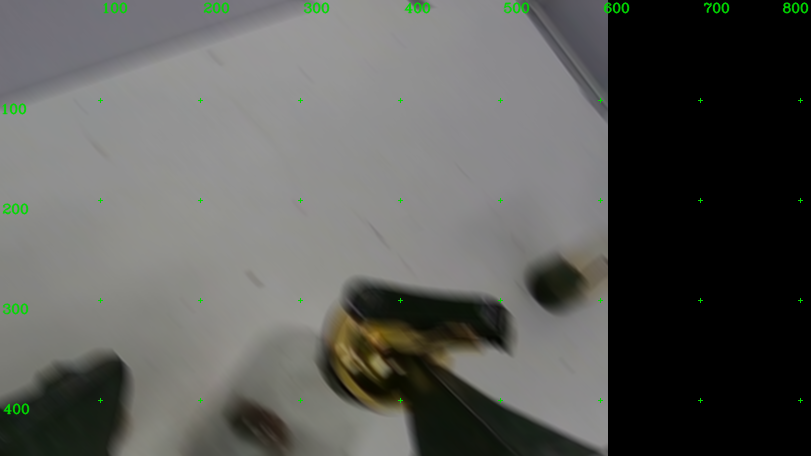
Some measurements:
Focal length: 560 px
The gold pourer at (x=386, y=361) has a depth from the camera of 6 inches.
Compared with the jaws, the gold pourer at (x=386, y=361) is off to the right.
